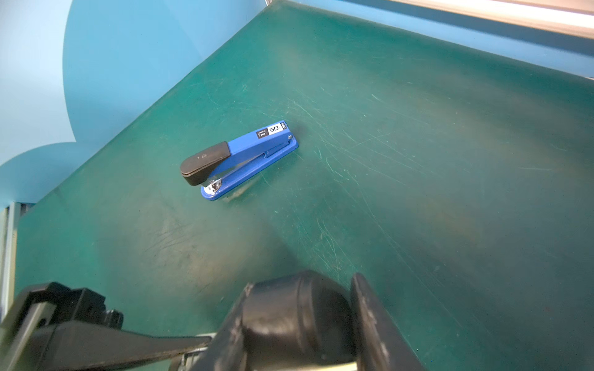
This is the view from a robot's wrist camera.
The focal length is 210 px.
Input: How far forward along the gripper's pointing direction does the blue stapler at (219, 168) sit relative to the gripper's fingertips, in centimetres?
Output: 18 centimetres
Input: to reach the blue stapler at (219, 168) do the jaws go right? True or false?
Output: false
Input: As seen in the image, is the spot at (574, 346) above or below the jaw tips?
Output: below
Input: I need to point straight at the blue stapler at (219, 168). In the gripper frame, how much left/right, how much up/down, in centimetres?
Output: left by 10 centimetres, down by 3 centimetres
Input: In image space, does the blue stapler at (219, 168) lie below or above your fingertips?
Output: above
